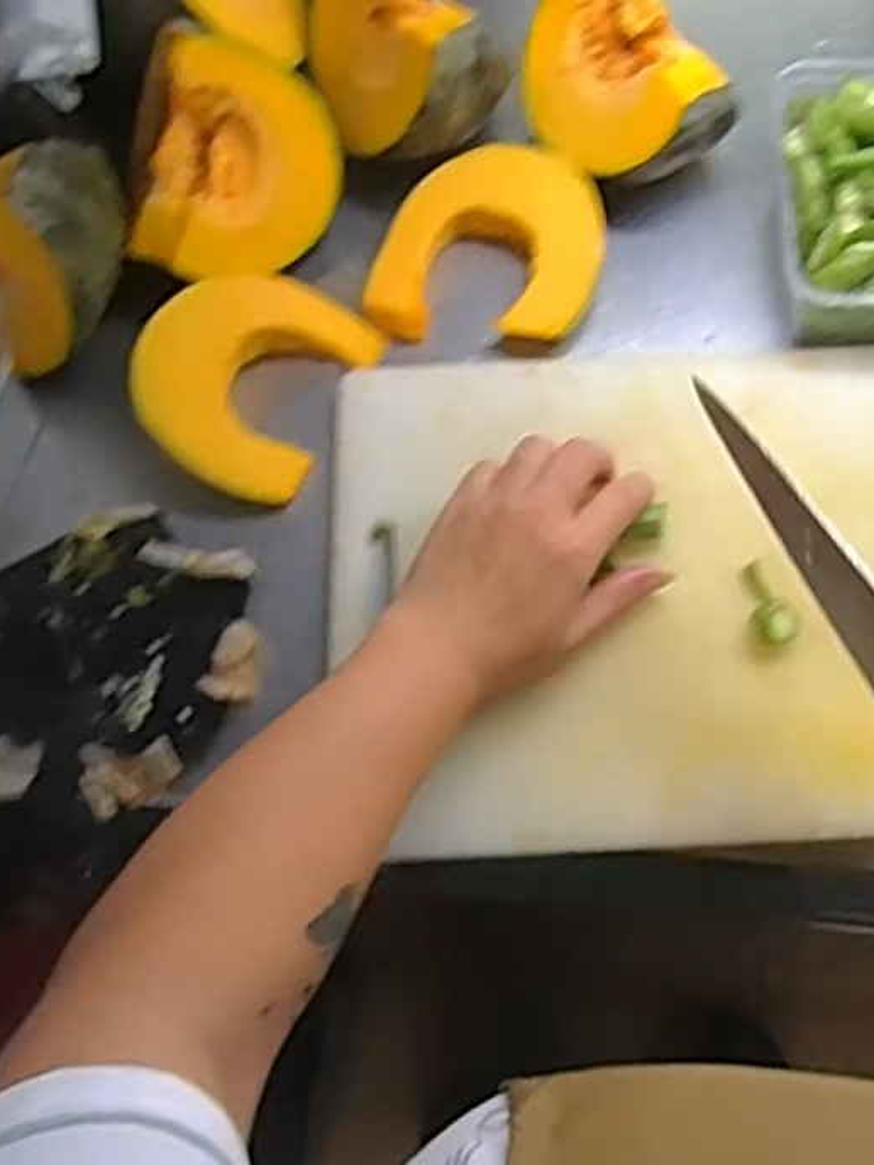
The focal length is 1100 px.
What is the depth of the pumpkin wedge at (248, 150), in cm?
54.7
